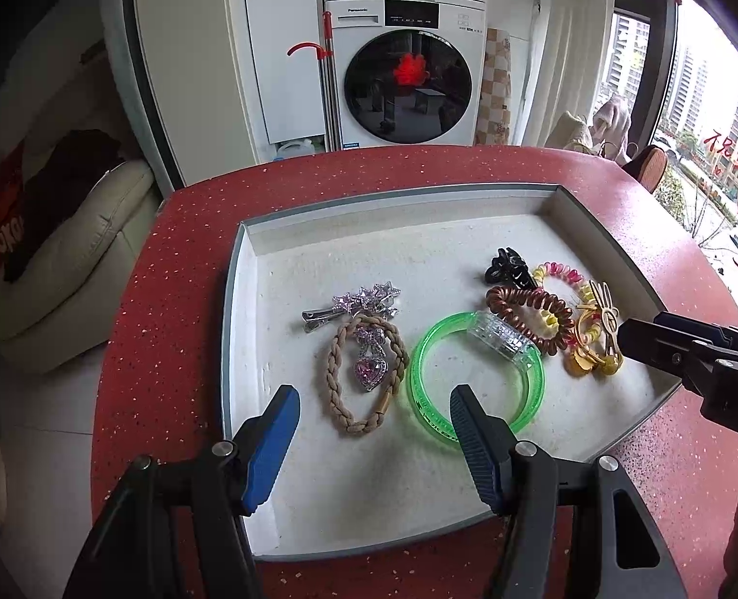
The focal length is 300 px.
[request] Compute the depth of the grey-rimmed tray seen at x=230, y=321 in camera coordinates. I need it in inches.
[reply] 6.0 inches
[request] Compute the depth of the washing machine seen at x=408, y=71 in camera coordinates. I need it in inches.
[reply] 33.5 inches
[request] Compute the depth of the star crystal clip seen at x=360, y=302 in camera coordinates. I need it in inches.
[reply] 7.2 inches
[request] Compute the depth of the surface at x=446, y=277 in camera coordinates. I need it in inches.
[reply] 7.9 inches
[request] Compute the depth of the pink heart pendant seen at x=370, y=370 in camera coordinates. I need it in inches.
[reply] 6.1 inches
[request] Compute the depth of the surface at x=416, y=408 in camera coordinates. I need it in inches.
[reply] 5.6 inches
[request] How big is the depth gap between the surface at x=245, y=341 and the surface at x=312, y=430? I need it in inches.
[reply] 1.0 inches
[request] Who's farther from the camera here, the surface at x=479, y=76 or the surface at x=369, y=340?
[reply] the surface at x=479, y=76
